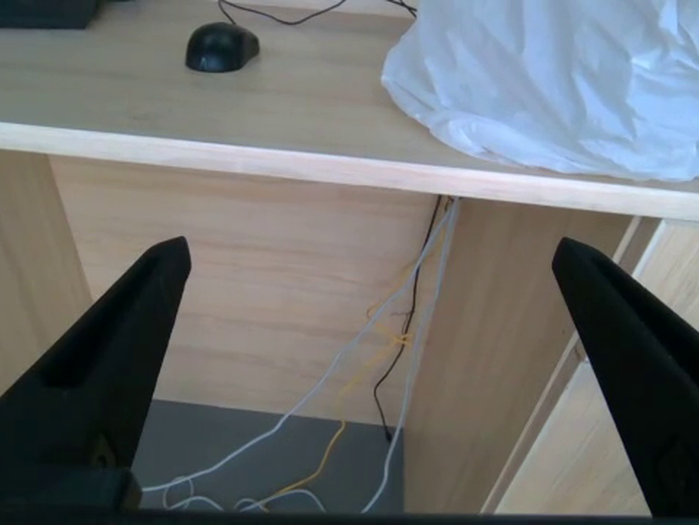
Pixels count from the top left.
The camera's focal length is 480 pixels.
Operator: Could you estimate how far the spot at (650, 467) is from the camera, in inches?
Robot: about 3.5 in
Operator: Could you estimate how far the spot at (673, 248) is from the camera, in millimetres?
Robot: about 301 mm
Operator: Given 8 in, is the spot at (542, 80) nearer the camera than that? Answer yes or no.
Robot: no
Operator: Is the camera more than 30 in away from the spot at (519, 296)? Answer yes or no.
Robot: no
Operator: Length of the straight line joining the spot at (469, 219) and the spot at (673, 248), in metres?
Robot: about 0.424 m
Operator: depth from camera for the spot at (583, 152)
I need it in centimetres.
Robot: about 27.4 cm
